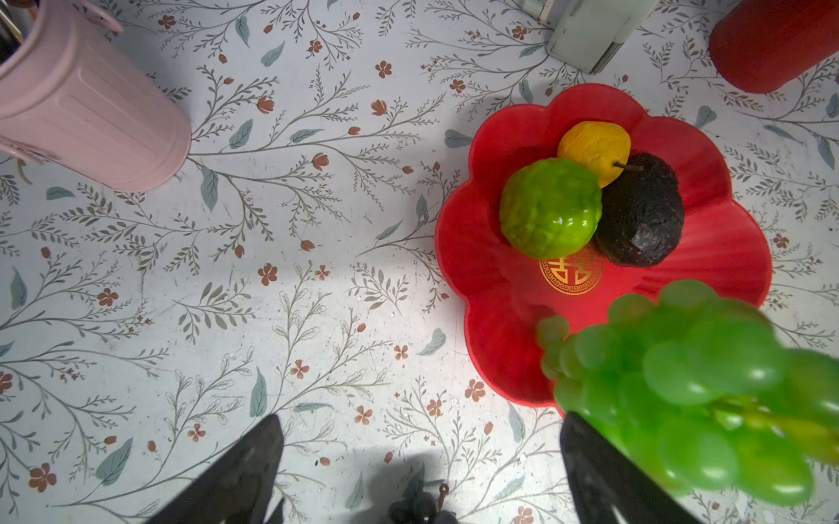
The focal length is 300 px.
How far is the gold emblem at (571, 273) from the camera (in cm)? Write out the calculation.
Actual span ≈ 5.4 cm
Edge pixels: (547, 281), (602, 264)
Span in pixels = √((602 - 547)² + (281 - 264)²) = 58 px
Depth = focal length × actual span / span in pixels = 300 × 5.4 / 58 = 27.9 cm
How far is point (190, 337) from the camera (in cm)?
24.0
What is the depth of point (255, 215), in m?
0.259
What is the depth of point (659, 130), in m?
0.244
